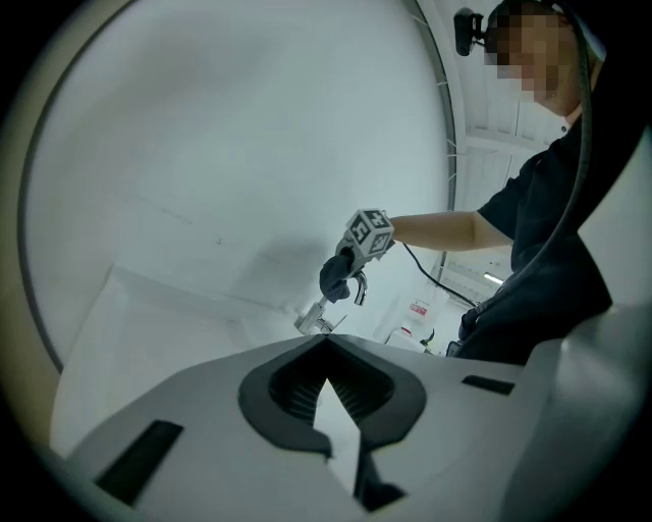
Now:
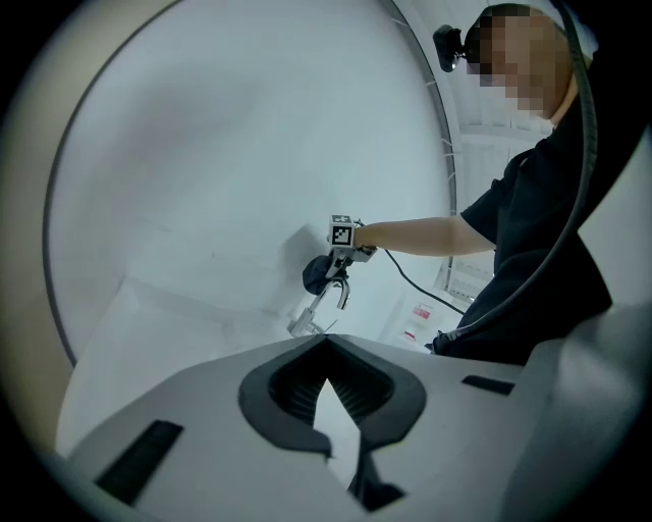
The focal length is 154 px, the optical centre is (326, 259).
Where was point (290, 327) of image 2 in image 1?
[298, 323]
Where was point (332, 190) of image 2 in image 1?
[348, 180]
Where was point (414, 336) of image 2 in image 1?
[410, 332]
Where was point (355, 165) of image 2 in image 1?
[371, 157]
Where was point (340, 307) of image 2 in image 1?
[358, 303]
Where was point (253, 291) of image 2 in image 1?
[261, 284]
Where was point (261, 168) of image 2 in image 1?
[279, 148]
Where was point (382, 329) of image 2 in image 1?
[378, 326]
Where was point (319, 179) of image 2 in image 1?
[337, 167]
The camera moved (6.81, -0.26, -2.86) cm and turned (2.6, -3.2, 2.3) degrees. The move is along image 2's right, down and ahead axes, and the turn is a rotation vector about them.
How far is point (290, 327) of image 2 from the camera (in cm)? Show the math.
Match in image 1: (298, 323)
Lens distortion: small
Corrected for the turn = (298, 323) rotated by (-2.6, 3.2, -2.3) degrees = (309, 332)
Shift in x = 309 - 290 = 19 px
Pixels from centre = 309 - 326 = -17 px
Depth = (focal length * move right - pixels from centre * move ahead) / shift = (154 * 6.81 - (-17) * (-2.86)) / 19 = (1048.74 - 48.62) / 19 = 1000.12 / 19 = 52.6 cm
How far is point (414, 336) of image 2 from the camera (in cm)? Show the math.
Match in image 1: (410, 332)
Lens distortion: too large to triangulate
Depth by eye ~ 106.0 cm
